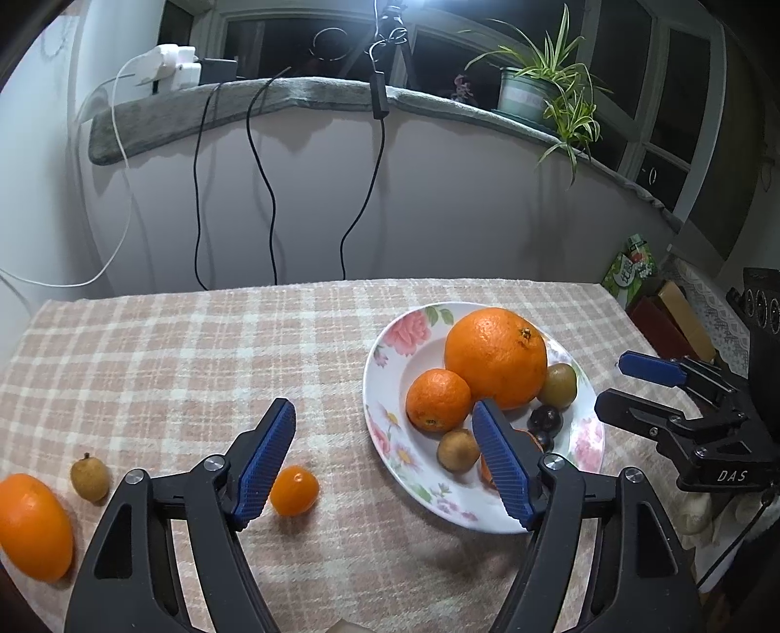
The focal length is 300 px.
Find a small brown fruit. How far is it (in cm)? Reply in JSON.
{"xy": [458, 449], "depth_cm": 15.3}
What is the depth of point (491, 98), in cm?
87.2
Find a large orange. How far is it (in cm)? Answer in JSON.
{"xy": [494, 348], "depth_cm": 16.9}
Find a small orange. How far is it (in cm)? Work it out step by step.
Location: (437, 396)
Endpoints: (437, 431), (440, 369)
Size in the image = √((440 − 437)² + (431 − 369)²) = 62 px
Actual size ≈ 3.6 cm
Depth = focal length × actual size ÷ size in the image = 300 × 3.6 ÷ 62 = 17.4 cm
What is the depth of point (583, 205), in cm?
50.8
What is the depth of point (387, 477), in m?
0.160
